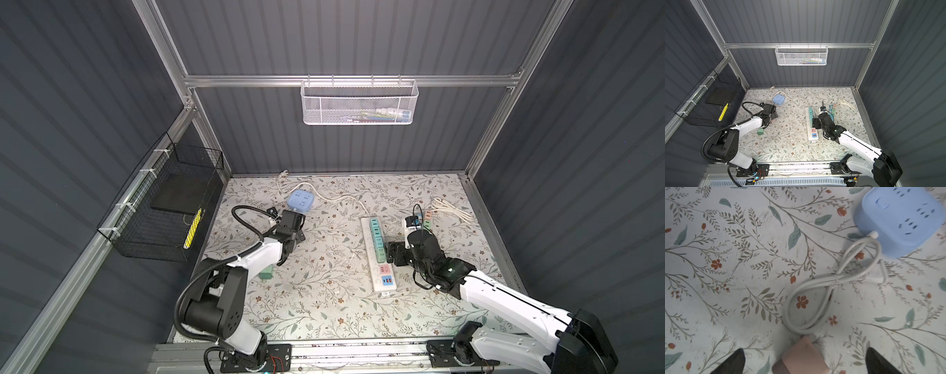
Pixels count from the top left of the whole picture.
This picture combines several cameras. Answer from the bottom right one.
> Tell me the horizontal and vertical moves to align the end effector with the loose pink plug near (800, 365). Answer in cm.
left 0.4 centimeters; down 3.5 centimeters
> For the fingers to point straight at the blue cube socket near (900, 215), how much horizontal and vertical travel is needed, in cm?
right 12.9 centimeters; up 9.0 centimeters
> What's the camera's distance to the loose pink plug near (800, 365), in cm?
~12.4 centimeters
